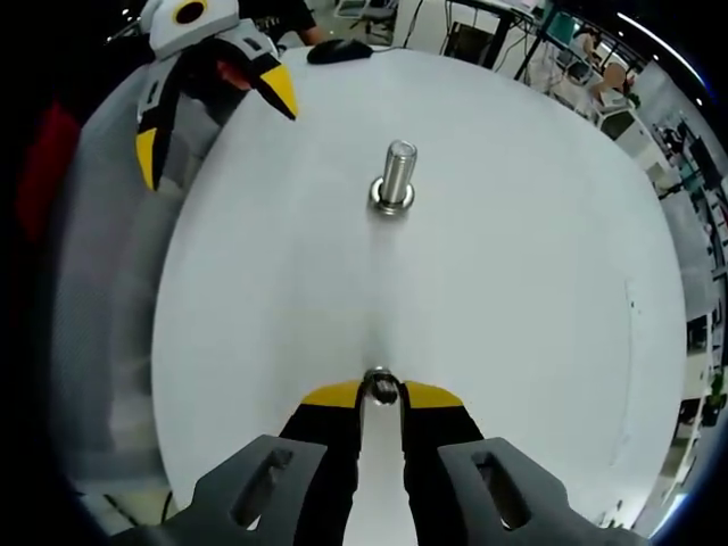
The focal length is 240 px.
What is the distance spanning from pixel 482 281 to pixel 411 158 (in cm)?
11.2

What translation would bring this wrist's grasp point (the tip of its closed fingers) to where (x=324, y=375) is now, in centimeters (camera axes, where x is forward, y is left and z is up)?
(3.2, 3.7, -0.6)

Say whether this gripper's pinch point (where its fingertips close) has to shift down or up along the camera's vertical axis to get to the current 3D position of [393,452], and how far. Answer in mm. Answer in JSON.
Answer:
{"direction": "down", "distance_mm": 66}

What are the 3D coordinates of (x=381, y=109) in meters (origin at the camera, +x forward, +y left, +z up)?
(0.232, -0.011, 0.197)

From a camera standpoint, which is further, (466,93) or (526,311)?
(466,93)

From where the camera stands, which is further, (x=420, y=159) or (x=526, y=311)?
(x=420, y=159)

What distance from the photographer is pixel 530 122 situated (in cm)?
26.0

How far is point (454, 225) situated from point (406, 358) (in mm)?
116

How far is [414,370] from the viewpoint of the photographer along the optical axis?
0.531ft

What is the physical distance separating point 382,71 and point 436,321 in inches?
14.11

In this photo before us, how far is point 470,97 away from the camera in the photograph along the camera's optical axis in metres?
0.259

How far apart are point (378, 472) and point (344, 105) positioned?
36.6 centimetres

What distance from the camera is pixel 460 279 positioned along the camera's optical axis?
18.2cm

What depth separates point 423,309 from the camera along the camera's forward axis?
174 mm

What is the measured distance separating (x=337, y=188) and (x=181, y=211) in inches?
6.61

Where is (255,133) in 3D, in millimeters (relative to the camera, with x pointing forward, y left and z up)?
(215, 132, 164)

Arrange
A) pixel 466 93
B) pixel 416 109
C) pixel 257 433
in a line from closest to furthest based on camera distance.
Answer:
pixel 257 433 < pixel 416 109 < pixel 466 93

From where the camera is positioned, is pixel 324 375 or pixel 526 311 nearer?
pixel 324 375

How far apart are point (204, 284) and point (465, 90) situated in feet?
1.373

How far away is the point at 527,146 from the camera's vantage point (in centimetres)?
23.9

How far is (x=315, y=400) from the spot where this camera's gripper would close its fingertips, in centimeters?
5.2

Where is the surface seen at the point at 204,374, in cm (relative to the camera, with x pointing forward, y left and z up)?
(14.9, 13.5, -7.7)

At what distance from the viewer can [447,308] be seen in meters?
0.175

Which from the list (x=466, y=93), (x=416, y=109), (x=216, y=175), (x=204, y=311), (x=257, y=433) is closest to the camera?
(x=257, y=433)

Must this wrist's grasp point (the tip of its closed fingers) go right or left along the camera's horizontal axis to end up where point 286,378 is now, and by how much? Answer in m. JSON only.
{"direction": "left", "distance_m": 0.065}

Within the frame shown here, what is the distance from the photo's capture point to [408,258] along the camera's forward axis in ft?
0.603

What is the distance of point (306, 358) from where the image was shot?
16.0cm
